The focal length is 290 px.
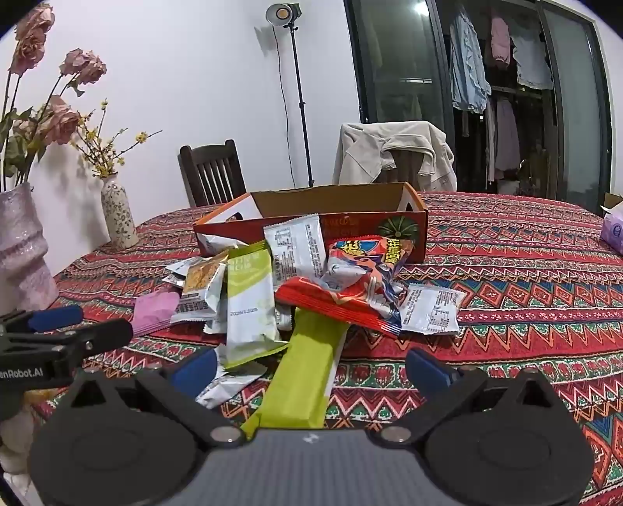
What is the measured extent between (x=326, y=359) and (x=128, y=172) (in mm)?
886

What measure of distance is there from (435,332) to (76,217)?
2.715 feet

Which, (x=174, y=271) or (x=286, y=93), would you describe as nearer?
(x=174, y=271)

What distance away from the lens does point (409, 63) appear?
1630 millimetres

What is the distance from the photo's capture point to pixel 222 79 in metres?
1.148

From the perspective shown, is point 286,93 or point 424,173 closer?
point 424,173

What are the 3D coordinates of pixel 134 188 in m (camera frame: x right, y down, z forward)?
(-0.568, -0.295, 0.766)

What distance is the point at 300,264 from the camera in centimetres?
29.5

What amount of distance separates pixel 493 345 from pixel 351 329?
13.2 cm

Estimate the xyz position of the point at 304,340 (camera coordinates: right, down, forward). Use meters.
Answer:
(-0.006, 0.046, 0.222)

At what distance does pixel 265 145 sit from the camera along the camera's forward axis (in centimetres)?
161.2

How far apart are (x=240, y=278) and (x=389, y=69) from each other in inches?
86.71

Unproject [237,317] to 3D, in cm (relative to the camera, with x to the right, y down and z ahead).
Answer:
(-6.4, 3.1, 24.2)

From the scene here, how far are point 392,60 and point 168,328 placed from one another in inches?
90.43

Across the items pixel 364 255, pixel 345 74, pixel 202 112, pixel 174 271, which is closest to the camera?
pixel 364 255

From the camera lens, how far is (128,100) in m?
0.664

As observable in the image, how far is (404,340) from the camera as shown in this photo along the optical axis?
0.779ft

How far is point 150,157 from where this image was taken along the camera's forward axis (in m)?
0.816

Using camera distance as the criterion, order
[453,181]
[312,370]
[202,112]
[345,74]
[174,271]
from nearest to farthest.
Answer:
[312,370], [174,271], [202,112], [453,181], [345,74]

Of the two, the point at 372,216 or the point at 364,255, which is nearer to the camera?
the point at 364,255

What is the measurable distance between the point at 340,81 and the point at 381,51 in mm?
443

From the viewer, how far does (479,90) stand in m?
1.850

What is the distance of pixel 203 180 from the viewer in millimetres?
1066
